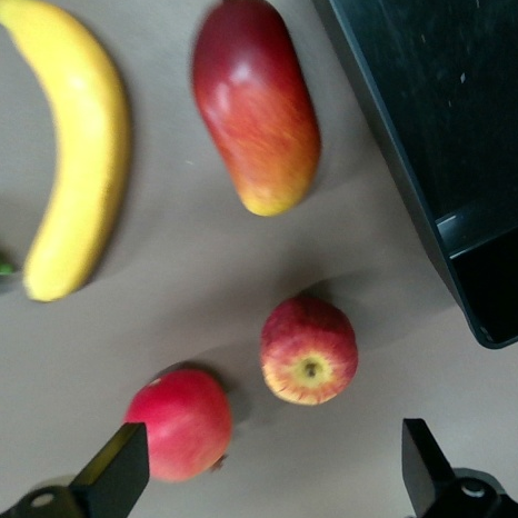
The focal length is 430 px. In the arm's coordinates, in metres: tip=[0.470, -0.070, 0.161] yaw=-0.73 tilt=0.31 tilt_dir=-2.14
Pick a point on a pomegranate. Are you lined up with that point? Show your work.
Pomegranate: at (181, 424)
Going straight down, the gripper lands at: (277, 262)
Error right in the image ≈ -0.071 m
Error up in the image ≈ -0.093 m
Image right, in the arm's axes = (cos(yaw), sin(yaw)) = (cos(-0.73), sin(-0.73)) = (0.745, -0.667)
Image up, in the arm's axes = (-sin(yaw), cos(yaw)) = (0.667, 0.745)
Move = error right × image right + error up × image up = -0.071 × (0.745, -0.667) + (-0.093) × (0.667, 0.745) = (-0.115, -0.022) m
Goal = tip + move = (0.470, -0.070) + (-0.115, -0.022) = (0.355, -0.092) m
Length of the move = √((-0.115)² + (-0.022)²) = 0.117 m
Lined up (within 0.02 m)? 0.117 ≥ 0.02, so no
